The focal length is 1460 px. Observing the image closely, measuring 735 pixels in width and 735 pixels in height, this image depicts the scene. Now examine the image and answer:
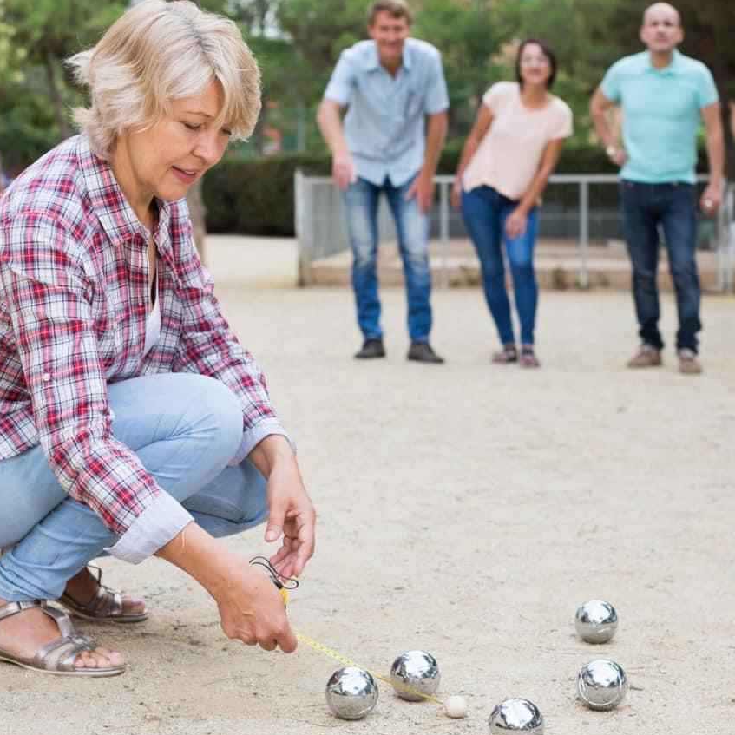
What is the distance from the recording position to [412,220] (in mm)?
8597

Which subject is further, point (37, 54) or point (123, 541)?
point (37, 54)

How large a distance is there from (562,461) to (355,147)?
3473 millimetres

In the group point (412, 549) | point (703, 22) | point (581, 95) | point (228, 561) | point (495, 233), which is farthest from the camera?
point (581, 95)

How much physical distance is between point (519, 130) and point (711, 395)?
1.98 m

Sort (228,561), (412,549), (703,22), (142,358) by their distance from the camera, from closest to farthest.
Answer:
1. (228,561)
2. (142,358)
3. (412,549)
4. (703,22)

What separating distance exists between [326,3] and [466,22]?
3448 mm

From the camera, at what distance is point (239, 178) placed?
30184 mm

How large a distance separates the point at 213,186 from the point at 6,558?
27897 millimetres

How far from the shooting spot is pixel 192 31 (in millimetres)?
2830

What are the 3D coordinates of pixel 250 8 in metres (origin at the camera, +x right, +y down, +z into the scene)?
(-2.97, -9.10, 37.12)

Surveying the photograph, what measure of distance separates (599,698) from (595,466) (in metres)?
2.67

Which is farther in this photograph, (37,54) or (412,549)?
(37,54)

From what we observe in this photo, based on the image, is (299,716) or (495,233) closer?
(299,716)

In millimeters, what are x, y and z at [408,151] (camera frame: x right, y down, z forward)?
(239, -1268, 8598)

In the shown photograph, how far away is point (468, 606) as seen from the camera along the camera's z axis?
373cm

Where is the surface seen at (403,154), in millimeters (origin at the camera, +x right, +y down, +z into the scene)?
(208, -1245, 8582)

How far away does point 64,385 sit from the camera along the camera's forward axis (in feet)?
9.28

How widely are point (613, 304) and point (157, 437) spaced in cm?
1028

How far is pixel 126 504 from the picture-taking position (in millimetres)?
2782

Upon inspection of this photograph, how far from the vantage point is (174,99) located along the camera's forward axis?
2.83 meters

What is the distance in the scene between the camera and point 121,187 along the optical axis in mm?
3017

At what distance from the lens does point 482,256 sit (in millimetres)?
8510
